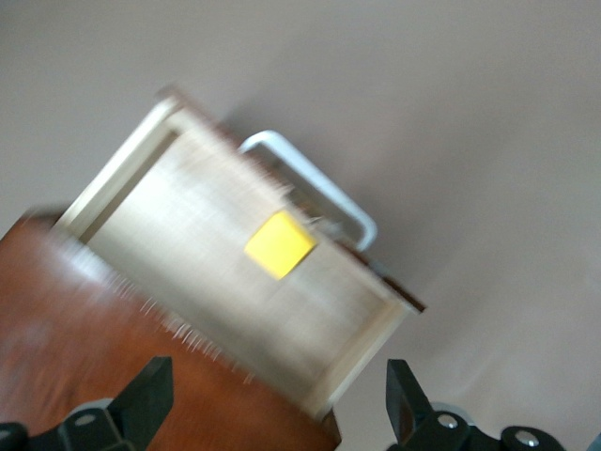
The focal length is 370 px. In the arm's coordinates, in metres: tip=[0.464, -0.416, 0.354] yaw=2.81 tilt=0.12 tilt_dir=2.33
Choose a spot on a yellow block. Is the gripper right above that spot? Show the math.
Yellow block: pixel (278, 246)
Spot straight below the gripper: (271, 259)
Gap right in the image ≈ 0.008 m
Gap up in the image ≈ 0.014 m
Image right, in the arm's axes = (cos(yaw), sin(yaw)) = (cos(2.81), sin(2.81)) = (-0.946, 0.326)
Image up, in the arm's axes = (-sin(yaw), cos(yaw)) = (-0.326, -0.946)
Move = gap right × image right + gap up × image up = 0.008 × (-0.946, 0.326) + 0.014 × (-0.326, -0.946) = (-0.012, -0.011) m
Goal = tip + move = (0.464, -0.416) + (-0.012, -0.011) = (0.452, -0.427) m
Distance to move = √((-0.012)² + (-0.011)²) = 0.016 m
Lined up (within 0.02 m)? 0.016 < 0.02, so yes
